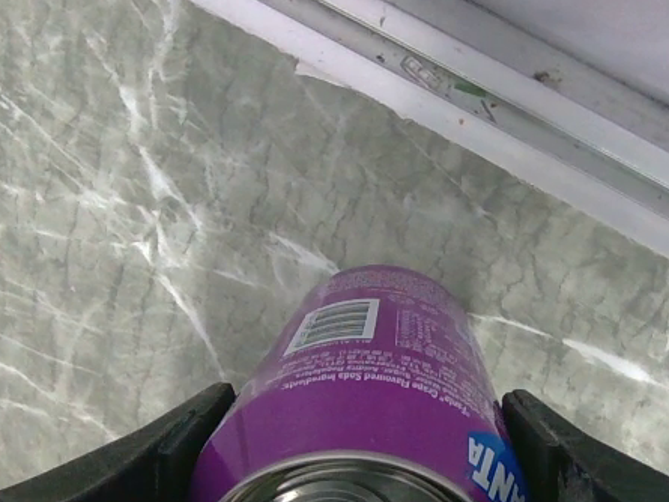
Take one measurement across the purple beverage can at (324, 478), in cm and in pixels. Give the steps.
Real span ~ 5.8 cm
Edges: (192, 477), (523, 480)
Span in pixels = sqrt((523 - 192)**2 + (480 - 477)**2) = 331 px
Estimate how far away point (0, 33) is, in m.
0.21
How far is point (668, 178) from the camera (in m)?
0.20
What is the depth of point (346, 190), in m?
0.20
